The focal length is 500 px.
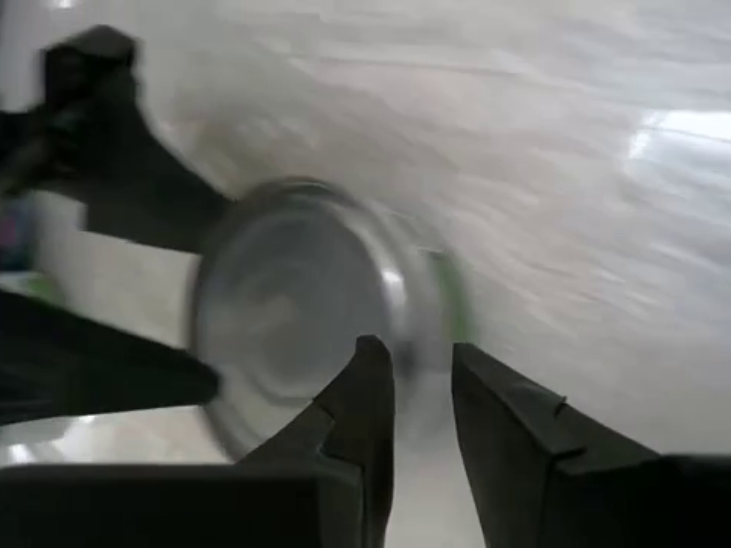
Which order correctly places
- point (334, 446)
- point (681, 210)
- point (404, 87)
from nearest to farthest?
point (334, 446)
point (681, 210)
point (404, 87)

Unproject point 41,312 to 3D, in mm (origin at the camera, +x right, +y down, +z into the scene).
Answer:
(-76, 9, 116)

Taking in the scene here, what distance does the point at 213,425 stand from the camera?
145 millimetres

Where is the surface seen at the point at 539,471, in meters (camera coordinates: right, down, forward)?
(0.024, 0.027, 0.066)

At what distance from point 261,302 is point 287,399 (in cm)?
2.8

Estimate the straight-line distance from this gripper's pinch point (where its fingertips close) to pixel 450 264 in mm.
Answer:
44

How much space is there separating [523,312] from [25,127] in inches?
6.68

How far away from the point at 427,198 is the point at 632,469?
11.2 centimetres

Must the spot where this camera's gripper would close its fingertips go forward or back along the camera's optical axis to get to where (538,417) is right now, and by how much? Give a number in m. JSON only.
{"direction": "back", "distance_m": 0.039}

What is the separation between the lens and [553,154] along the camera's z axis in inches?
5.11

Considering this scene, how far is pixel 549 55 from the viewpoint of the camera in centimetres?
13.2

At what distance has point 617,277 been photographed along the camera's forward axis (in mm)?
119

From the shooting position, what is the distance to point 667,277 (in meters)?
0.11

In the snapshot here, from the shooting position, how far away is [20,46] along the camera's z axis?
335 mm

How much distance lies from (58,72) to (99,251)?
11.4 centimetres

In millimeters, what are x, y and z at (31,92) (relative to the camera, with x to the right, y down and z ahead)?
(-218, -119, 322)

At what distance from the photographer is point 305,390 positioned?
131 mm

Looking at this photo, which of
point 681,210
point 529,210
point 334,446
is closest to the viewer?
point 334,446

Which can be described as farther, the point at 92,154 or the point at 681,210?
the point at 92,154

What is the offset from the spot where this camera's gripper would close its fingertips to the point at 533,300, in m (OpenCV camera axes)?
(0.033, -0.012, 0.022)

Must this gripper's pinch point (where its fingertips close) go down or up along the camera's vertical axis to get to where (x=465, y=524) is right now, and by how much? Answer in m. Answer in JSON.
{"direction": "down", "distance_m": 0.052}

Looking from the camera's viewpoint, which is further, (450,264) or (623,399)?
(450,264)

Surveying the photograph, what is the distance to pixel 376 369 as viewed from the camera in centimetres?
8.9

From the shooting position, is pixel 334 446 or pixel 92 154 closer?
pixel 334 446

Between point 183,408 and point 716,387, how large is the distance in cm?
19.3

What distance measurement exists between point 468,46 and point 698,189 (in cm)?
7.5

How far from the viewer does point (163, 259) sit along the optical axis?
227mm
